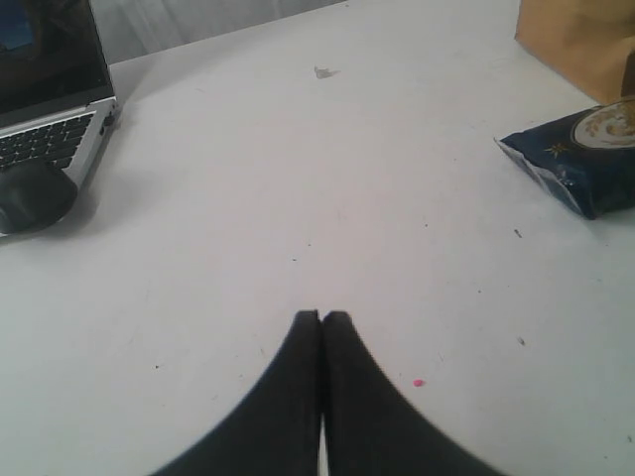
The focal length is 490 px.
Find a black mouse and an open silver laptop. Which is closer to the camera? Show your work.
Black mouse: at (35, 193), depth ~ 41.4 cm
Open silver laptop: at (45, 100), depth ~ 60.4 cm
Comparison: 41.4 < 60.4
Closer to the camera: black mouse
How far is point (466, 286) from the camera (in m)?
0.286
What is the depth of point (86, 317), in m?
0.344
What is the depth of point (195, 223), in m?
0.396
